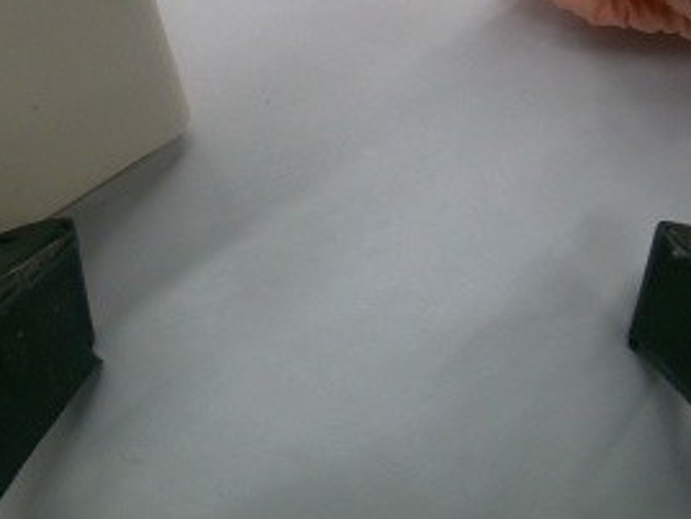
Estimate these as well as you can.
pixel 340,150 camera distance (metres): 0.104
distance camera to pixel 157,224 (metres): 0.092
sensor-to-pixel 283,492 distance (metres): 0.078
less depth (pixel 111,474 vs pixel 414,116): pixel 111,474
distance camera to pixel 296,217 (metres): 0.105
pixel 283,492 / pixel 540,50 distance (metres): 0.105
